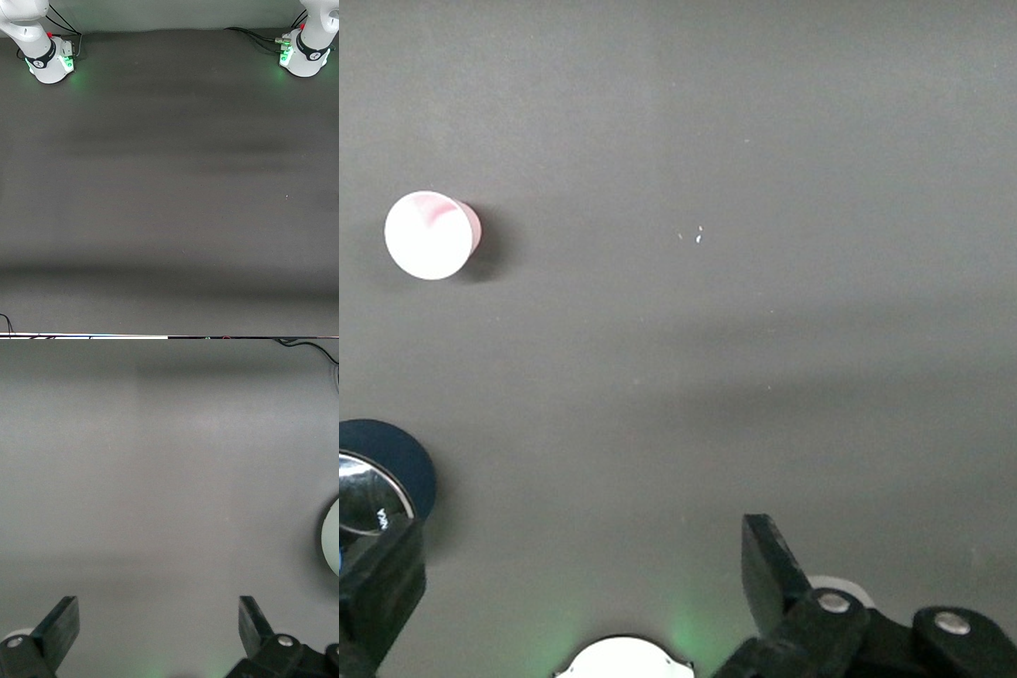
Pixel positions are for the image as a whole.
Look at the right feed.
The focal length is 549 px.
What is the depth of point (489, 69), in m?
0.515
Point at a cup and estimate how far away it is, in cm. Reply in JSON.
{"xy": [431, 232], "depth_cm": 49.8}
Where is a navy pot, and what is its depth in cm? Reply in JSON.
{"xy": [345, 495], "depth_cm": 56.8}
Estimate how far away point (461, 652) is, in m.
0.715
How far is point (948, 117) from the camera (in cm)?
52.9
